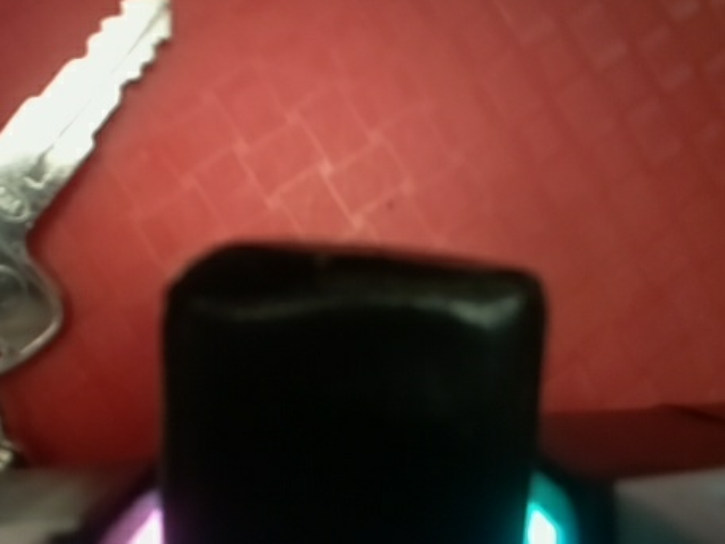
What is the true 3D distance from pixel (426,80) to pixel (668,295)? 5.3 centimeters
Distance of pixel (224,24) from the lens? 7.8 centimeters
Depth of pixel (91,431) from the viewer? 7.4 centimeters
How far do you reckon pixel (247,155) is from pixel (224,24)? 2.0 centimeters
